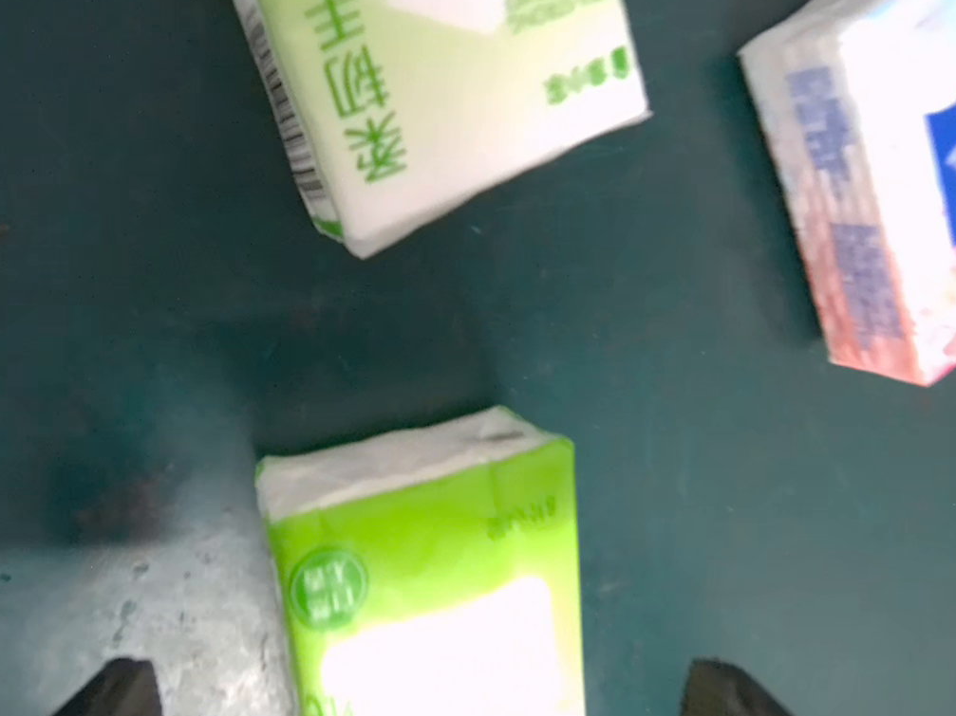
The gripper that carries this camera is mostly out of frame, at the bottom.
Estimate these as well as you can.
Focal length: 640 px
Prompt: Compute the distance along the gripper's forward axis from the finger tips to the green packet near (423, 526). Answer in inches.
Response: 0.6 inches ahead.

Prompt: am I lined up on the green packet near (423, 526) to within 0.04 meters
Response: yes

